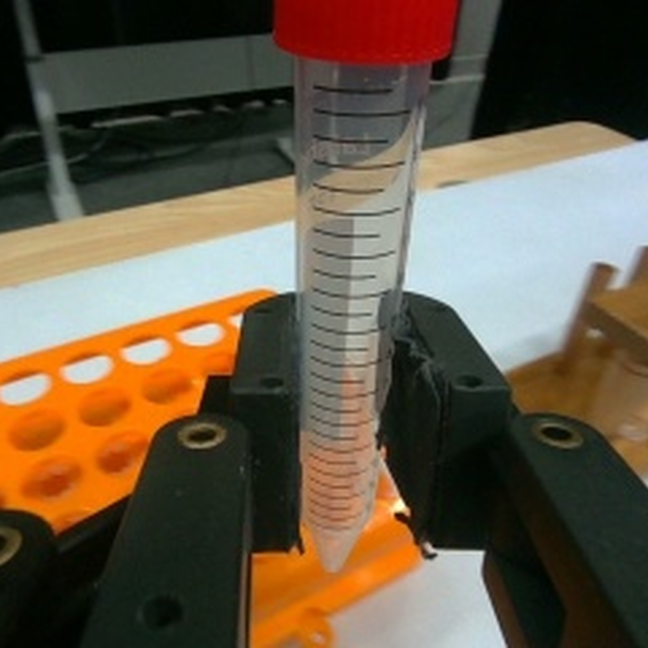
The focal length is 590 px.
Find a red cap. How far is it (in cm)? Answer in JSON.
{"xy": [330, 31], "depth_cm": 6.1}
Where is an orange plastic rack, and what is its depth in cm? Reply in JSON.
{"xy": [20, 436], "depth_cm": 19.2}
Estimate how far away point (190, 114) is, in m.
2.159
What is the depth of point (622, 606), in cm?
4.7
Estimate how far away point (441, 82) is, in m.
2.587
